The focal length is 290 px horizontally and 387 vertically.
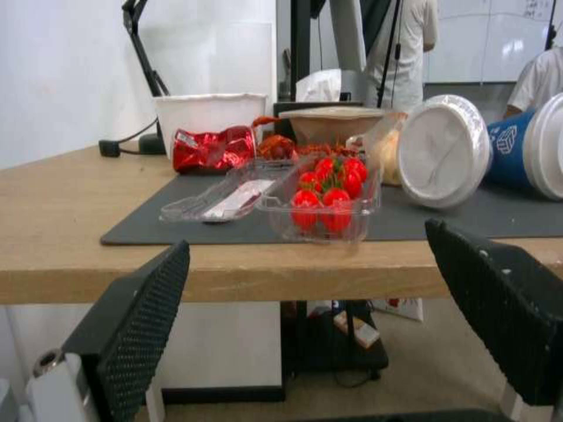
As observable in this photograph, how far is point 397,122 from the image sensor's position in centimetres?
36.8

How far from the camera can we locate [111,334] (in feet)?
0.227

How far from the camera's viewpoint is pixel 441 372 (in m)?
1.134

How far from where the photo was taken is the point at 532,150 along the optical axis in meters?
0.302

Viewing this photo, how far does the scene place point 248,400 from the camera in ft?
3.334

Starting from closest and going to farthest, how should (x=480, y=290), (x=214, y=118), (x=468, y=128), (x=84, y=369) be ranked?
(x=84, y=369) < (x=480, y=290) < (x=468, y=128) < (x=214, y=118)

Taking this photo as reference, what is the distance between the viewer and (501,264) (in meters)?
0.083

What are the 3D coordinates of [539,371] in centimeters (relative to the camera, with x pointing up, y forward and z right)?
(-2.8, 6.9, 6.1)

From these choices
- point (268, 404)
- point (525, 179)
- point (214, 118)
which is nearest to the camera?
point (525, 179)

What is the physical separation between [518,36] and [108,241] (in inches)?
123.73

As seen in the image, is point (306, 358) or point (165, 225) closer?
point (165, 225)

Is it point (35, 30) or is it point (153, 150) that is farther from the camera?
point (35, 30)

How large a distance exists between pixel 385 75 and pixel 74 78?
1316 millimetres

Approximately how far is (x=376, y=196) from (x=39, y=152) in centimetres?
98.2

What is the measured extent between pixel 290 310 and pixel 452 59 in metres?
2.184

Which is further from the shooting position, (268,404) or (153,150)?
(268,404)

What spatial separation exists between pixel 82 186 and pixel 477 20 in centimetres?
287.9

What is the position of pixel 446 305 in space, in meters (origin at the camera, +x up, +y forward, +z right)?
(-0.348, 1.491, 0.842)

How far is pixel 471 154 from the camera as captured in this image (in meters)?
0.252

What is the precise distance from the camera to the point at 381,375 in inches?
43.95

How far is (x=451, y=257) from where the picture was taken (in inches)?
4.05

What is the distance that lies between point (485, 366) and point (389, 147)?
117.1cm

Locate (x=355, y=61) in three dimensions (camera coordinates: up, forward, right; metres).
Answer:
(0.516, 1.266, 0.312)
